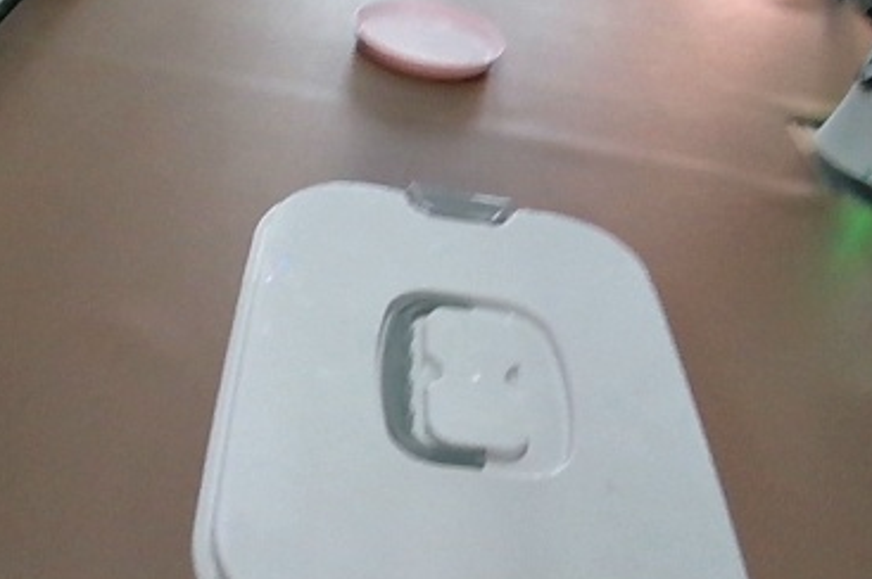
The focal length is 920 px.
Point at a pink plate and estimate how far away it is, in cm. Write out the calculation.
Location: (428, 36)
Edge pixels: (354, 29), (502, 50)
Apparent size = √((502 - 354)² + (50 - 29)²) = 149 px
Physical size ≈ 18.0 cm
Distance = focal length × physical size / apparent size = 920 × 18.0 / 149 = 111.1 cm
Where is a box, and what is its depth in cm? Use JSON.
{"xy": [319, 501], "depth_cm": 38.1}
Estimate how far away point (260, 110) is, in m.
0.931
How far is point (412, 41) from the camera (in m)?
1.081
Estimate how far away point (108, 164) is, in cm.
81.0
